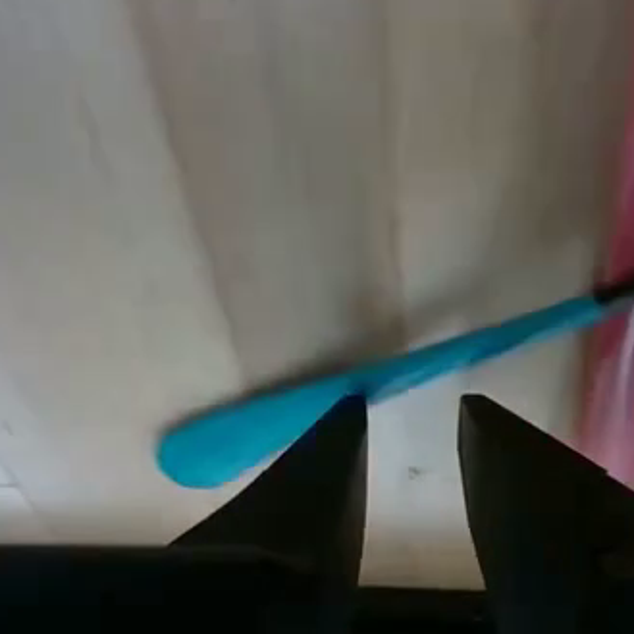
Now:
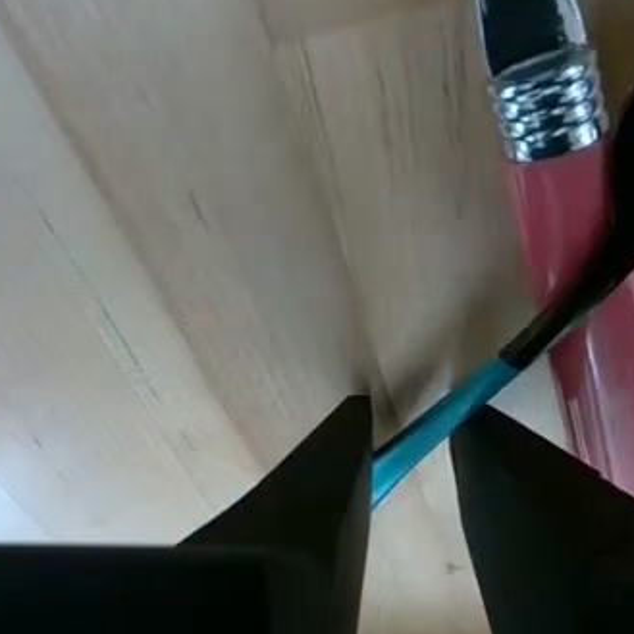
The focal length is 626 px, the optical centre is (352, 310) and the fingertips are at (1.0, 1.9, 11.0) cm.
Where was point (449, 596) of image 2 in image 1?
[404, 508]
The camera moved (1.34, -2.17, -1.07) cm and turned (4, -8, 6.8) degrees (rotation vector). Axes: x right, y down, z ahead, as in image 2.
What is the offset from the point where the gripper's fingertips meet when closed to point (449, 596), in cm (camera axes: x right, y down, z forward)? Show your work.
In image 1: (404, 508)
Lens distortion: small
With the camera's turn undone = (404, 508) rotated by (-4, 8, -6.8) degrees = (523, 549)
Shift in x = 523 - 449 = 74 px
Pixels from centre = 523 - 352 = 171 px
Depth = (focal length * move right - pixels from centre * move ahead) / shift = (626 * 1.34 - 171 * (-1.07)) / 74 = (838.84 - (-182.97)) / 74 = 1021.81 / 74 = 13.8 cm
Right of the camera = (x - centre x) * depth / focal length = (449 - 352) * 13.8 / 626 = 2.1 cm
Down from the camera = (y - centre y) * depth / focal length = (596 - 310) * 13.8 / 626 = 6.3 cm
Offset = (right, down, depth) - fingertips = (2.1, 6.3, 13.8) - (1.0, 1.9, 11.0) = (1.1, 4.4, 2.8) cm
Would the fingertips close on that exact spot? no
